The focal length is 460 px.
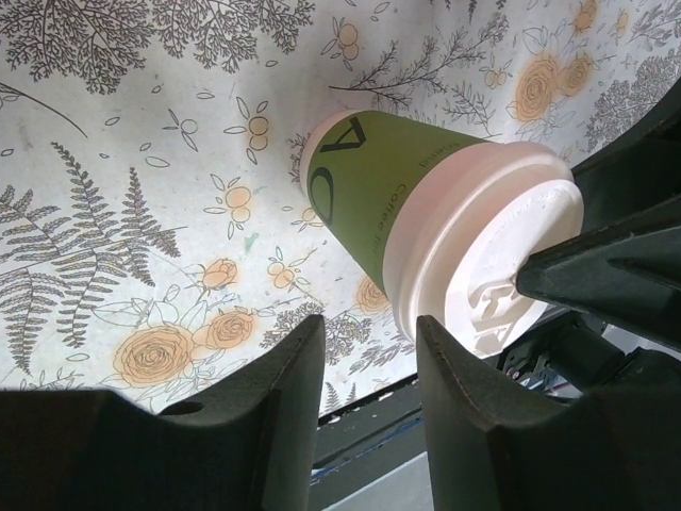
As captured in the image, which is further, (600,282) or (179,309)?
(179,309)

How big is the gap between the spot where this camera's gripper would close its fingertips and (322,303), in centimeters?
15.2

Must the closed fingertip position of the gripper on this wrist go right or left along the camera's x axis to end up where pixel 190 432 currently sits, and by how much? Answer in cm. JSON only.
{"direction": "left", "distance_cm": 2.5}

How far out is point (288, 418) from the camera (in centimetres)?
8.8

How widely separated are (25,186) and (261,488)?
0.173 m

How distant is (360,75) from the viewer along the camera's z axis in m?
0.233

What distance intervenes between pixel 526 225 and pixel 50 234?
0.191m

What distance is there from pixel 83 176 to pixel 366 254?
12.1cm

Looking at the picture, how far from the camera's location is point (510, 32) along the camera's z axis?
267mm

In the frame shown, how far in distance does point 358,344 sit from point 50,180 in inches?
8.55

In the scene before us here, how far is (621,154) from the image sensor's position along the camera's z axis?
19.2cm

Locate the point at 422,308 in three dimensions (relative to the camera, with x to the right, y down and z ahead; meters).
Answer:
(0.028, 0.018, 0.154)

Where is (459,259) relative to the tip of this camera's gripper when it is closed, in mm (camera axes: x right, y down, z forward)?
(27, -19, -6)

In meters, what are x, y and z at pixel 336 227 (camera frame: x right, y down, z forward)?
(-0.001, -0.012, 0.202)

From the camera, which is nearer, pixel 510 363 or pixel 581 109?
pixel 581 109

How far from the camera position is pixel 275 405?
7.8 centimetres

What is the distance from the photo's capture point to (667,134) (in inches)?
7.29

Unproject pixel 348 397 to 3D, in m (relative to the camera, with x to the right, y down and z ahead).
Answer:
(0.007, 0.113, 0.363)

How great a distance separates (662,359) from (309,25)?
1.440 ft

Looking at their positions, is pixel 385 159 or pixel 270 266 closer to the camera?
pixel 385 159

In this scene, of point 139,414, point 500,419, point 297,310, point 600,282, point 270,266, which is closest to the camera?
point 139,414

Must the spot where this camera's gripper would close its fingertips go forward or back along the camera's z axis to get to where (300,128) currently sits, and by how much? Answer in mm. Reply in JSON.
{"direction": "forward", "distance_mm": 83}

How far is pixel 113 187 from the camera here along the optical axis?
0.666 ft

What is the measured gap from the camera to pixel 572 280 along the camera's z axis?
16.5 centimetres

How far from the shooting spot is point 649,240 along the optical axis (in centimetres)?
15.1

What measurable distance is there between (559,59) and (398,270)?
23.8 cm

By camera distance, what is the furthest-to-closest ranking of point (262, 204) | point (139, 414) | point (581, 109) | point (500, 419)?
point (581, 109) > point (262, 204) > point (500, 419) > point (139, 414)
